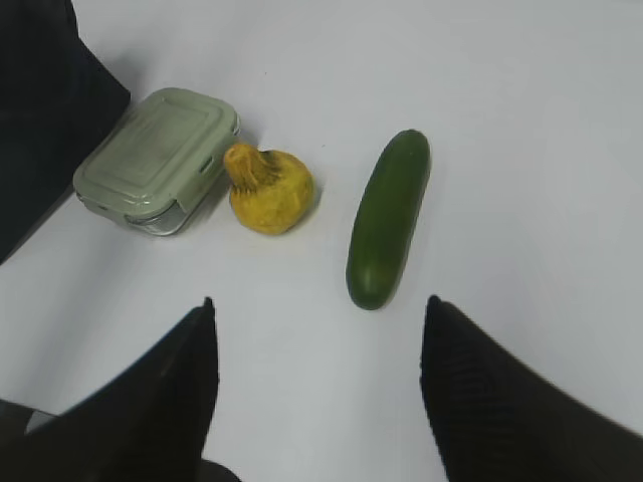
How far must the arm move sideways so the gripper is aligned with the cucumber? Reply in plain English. The side-to-side move that centers the gripper on the cucumber is 60 mm to the right.
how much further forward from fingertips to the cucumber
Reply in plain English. For the fingertips to be even with the cucumber, the arm must advance 259 mm.
